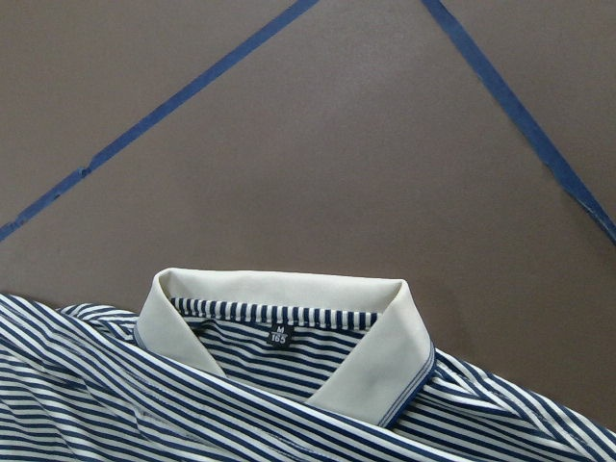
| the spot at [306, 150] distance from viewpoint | 29 cm. |
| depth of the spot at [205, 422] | 27 cm. |
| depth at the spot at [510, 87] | 26 cm. |
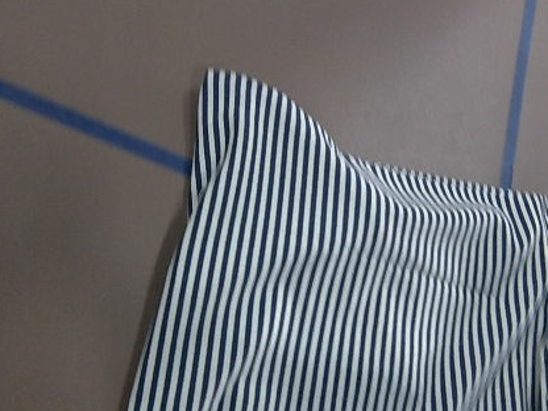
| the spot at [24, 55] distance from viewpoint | 35 cm. |
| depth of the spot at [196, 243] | 33 cm. |
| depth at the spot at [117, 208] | 33 cm. |
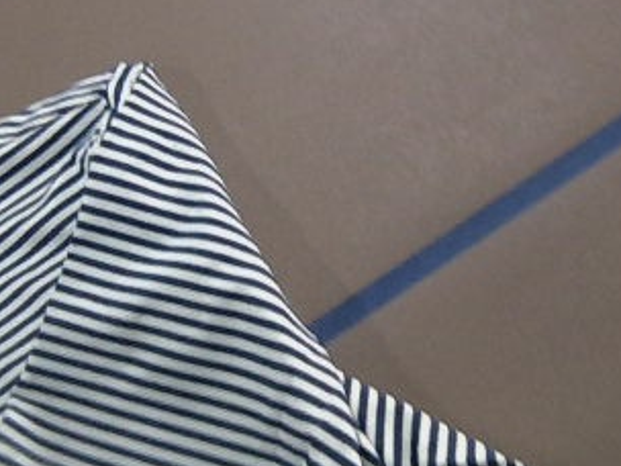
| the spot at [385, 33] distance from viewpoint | 37 cm. |
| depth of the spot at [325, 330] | 33 cm. |
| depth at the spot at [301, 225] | 35 cm. |
